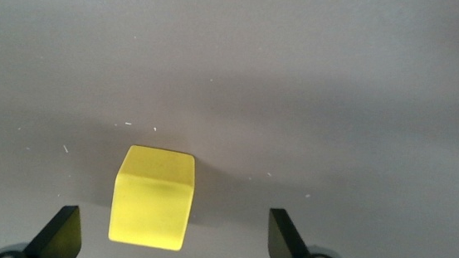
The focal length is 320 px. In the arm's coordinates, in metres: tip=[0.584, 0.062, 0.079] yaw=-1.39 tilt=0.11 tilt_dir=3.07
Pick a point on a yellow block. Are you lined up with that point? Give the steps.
Yellow block: at (155, 180)
Spot straight below the gripper: (184, 169)
Error right in the image ~ -0.018 m
Error up in the image ~ -0.002 m
Image right, in the arm's axes = (cos(yaw), sin(yaw)) = (cos(-1.39), sin(-1.39)) = (0.180, -0.984)
Image up, in the arm's axes = (-sin(yaw), cos(yaw)) = (0.984, 0.180)
Move = error right * image right + error up * image up = -0.018 * (0.180, -0.984) + (-0.002) * (0.984, 0.180) = (-0.005, 0.017) m
Goal = tip + move = (0.584, 0.062) + (-0.005, 0.017) = (0.579, 0.079) m
Distance to move = sqrt((-0.005)**2 + 0.017**2) = 0.018 m
Lined up (within 0.02 m)? 0.018 < 0.02, so yes
